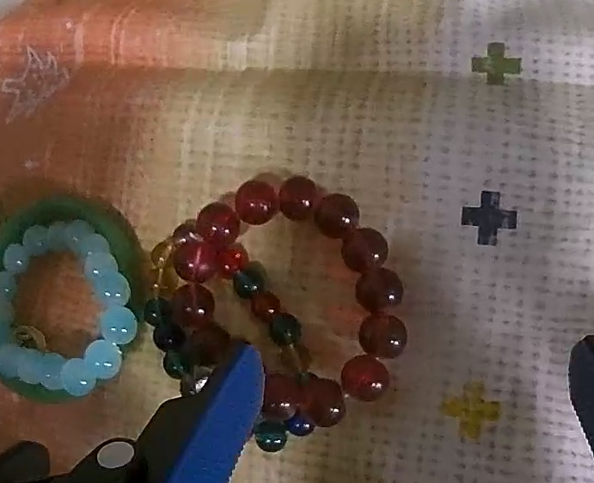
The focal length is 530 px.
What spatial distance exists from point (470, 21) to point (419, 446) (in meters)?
0.142

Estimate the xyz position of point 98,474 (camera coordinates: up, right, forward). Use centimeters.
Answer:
(-3.8, -3.5, 7.7)

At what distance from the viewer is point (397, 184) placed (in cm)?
15.8

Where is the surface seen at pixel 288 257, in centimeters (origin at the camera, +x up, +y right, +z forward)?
(-0.5, -0.3, 16.3)

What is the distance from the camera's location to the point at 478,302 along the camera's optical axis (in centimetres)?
14.3

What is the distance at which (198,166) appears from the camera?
0.581ft

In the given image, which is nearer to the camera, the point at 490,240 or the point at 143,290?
the point at 490,240

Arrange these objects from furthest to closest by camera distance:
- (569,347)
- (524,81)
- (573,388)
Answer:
(524,81) > (569,347) > (573,388)

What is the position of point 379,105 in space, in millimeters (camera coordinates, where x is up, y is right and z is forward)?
(44, 26, 167)

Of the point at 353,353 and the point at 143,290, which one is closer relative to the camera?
the point at 353,353

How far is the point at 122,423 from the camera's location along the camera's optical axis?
16.0cm

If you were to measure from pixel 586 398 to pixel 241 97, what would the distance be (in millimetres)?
143

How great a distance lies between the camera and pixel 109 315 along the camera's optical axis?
156 mm

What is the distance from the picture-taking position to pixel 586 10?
0.161 meters

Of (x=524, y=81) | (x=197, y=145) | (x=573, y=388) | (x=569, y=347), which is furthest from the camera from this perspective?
(x=197, y=145)

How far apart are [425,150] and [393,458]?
93 mm

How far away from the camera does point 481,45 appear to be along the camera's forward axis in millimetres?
164

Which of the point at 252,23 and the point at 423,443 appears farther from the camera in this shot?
the point at 252,23

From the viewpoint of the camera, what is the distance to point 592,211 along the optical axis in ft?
0.458

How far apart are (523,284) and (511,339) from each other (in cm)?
1.7

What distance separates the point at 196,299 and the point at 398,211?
0.067 meters

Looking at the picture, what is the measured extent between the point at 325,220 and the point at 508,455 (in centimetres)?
8.6

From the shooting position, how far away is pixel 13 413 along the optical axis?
0.169 m
